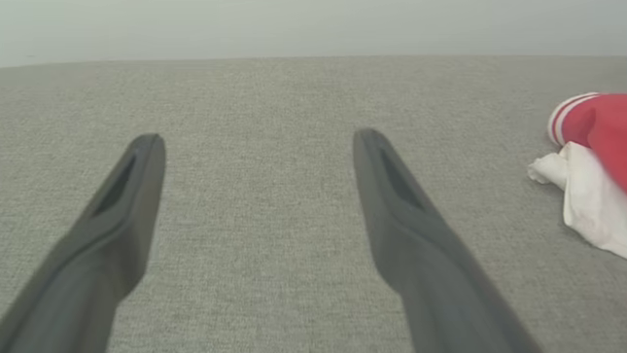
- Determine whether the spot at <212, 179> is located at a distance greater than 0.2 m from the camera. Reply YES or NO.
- YES.
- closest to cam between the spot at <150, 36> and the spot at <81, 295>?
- The spot at <81, 295>, it seems.
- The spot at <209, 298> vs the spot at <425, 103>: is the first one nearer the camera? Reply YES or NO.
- YES.
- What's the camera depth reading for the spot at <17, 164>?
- Approximately 0.320 m.
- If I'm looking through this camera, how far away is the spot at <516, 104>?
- The depth is 0.392 m.
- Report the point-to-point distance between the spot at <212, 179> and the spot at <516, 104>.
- The distance is about 0.254 m.
